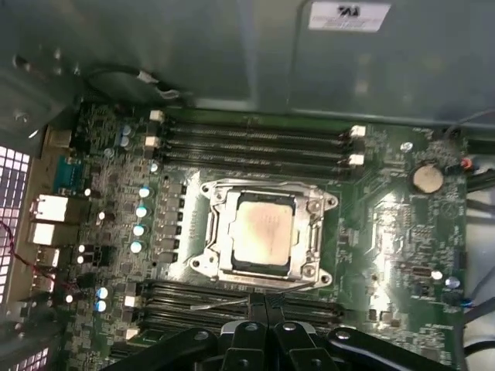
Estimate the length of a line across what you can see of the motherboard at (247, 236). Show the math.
Physical size ~ 29.0 cm
Edges: (77, 236), (465, 236)
Size in pixels = 465 - 77 = 388 px
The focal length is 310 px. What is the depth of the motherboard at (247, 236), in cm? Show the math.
Distance from the camera = focal length * physical size / size in pixels = 310 * 29.0 / 388 = 23.2 cm
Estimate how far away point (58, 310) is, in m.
0.233
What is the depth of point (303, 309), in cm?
21.6
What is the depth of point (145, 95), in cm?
23.4
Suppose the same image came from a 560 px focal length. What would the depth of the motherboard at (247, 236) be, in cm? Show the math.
Distance from the camera = focal length * physical size / size in pixels = 560 * 29.0 / 388 = 41.9 cm
